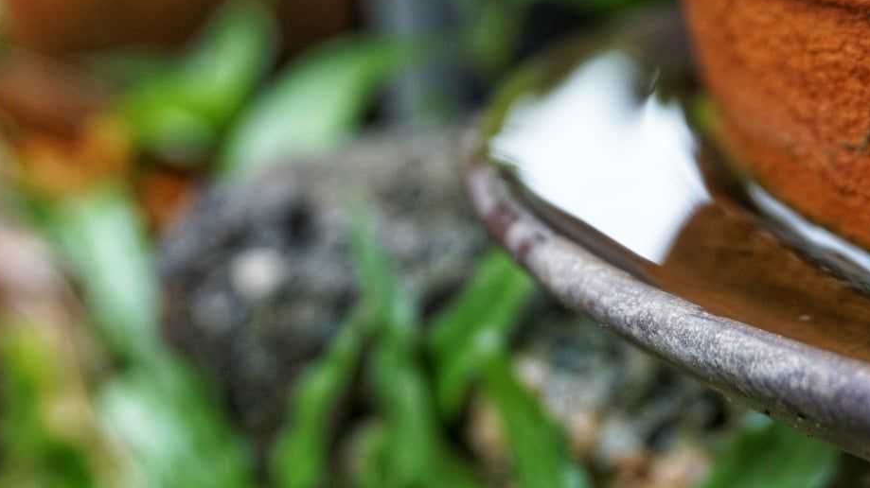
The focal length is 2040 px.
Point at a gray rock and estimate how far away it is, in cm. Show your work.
Location: (302, 258)
Opposite edges: (175, 341), (457, 164)
Size in the image = sqrt((457 - 175)**2 + (341 - 164)**2) = 333 px
Actual size ~ 8.1 cm
Distance = focal length * actual size / size in the image = 2040 * 8.1 / 333 = 49.6 cm
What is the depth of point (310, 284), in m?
0.485
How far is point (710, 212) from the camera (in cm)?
36.6
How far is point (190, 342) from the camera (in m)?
0.503
